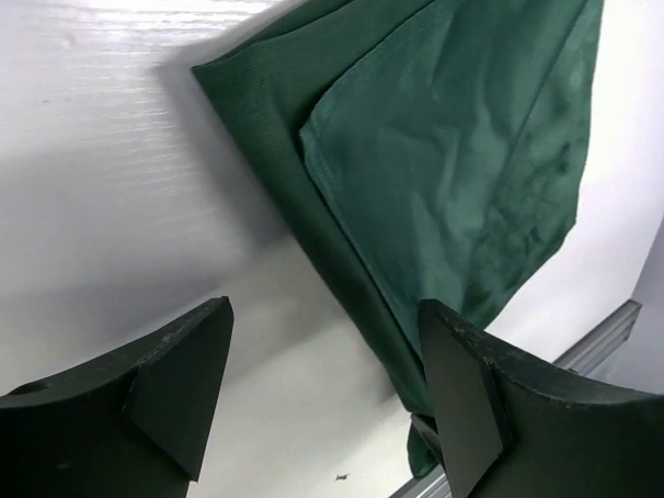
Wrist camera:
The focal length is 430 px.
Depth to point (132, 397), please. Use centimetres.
8.2 cm

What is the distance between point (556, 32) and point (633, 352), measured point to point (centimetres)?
64.9 cm

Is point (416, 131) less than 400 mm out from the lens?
Yes

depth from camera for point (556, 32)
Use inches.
8.2 in

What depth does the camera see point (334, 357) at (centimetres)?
21.8 cm

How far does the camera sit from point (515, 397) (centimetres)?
7.0 cm

